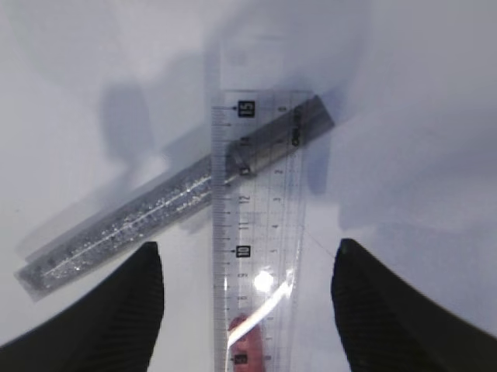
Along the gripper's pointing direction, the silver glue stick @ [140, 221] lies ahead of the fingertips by 0.018 m.
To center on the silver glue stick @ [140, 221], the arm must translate left.
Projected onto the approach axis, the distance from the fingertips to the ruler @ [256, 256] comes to 0.022 m.
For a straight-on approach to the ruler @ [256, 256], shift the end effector 0.004 m right and 0.019 m down.
